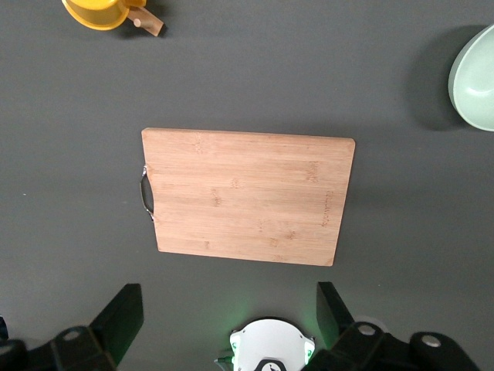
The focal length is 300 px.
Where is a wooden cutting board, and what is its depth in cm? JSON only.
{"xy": [252, 196], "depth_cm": 49.9}
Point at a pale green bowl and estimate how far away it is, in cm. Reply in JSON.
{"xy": [471, 85], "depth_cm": 39.4}
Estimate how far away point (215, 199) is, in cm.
51.0
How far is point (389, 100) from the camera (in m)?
0.424
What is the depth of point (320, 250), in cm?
53.5
